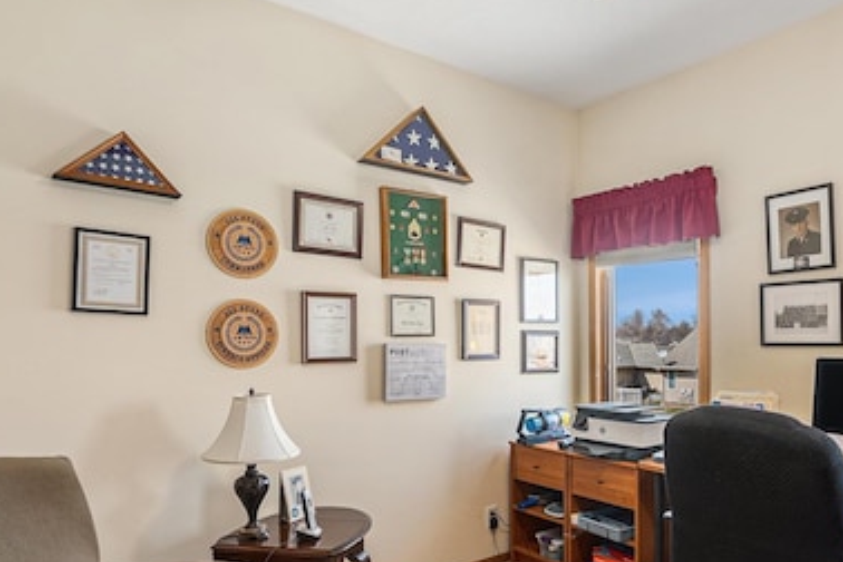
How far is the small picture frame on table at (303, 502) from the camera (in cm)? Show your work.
Opposite edges: (288, 468), (303, 537)
True size ≈ 27.2 cm
Apparent size = √((303 - 288)² + (537 - 468)²) = 71 px
Focal length ≈ 590 px
Distance from the camera = focal length · true size / apparent size = 590 · 27.2 / 71 = 226.0 cm
